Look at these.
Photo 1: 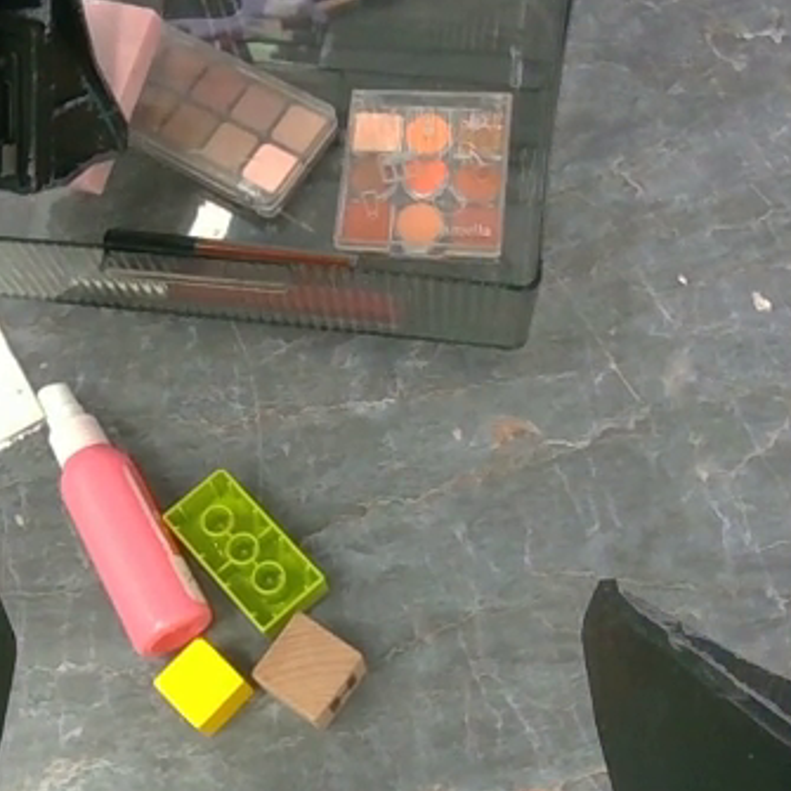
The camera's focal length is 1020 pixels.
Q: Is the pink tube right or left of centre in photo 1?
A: left
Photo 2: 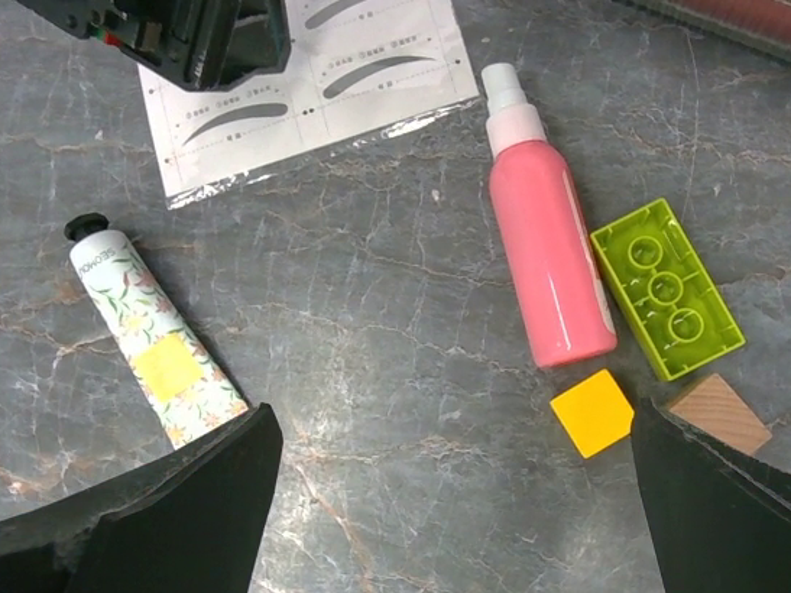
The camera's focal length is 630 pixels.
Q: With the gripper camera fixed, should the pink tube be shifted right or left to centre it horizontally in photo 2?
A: left
